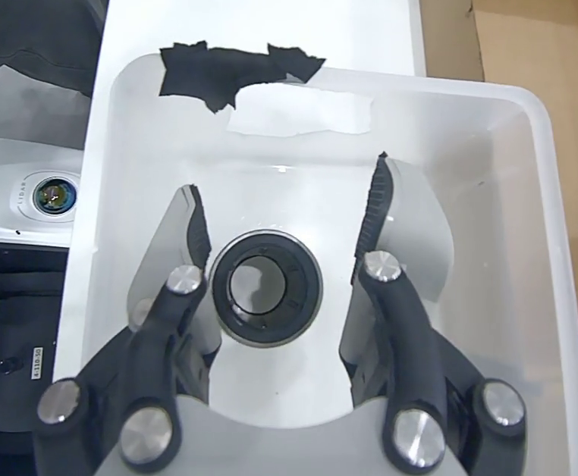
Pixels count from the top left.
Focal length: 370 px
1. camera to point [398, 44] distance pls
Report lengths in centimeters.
26.8 centimeters.
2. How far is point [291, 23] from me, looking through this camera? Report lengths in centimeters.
25.9 centimeters.
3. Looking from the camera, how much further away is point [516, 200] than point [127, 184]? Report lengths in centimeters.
3.2 centimeters.
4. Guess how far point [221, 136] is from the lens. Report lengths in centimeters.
21.4 centimeters.
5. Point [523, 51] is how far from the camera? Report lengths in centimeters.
27.6 centimeters.
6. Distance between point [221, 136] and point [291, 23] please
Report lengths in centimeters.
12.1 centimeters.
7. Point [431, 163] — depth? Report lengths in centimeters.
24.4 centimeters.
